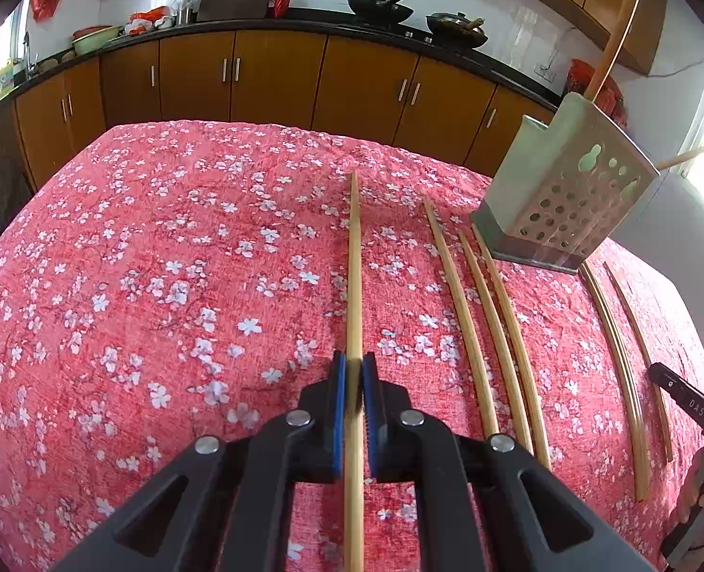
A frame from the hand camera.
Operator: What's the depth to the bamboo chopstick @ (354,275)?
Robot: The depth is 0.163 m.
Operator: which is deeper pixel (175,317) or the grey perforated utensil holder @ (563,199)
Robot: The grey perforated utensil holder @ (563,199) is more distant.
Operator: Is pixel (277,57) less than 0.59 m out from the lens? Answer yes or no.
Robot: No.
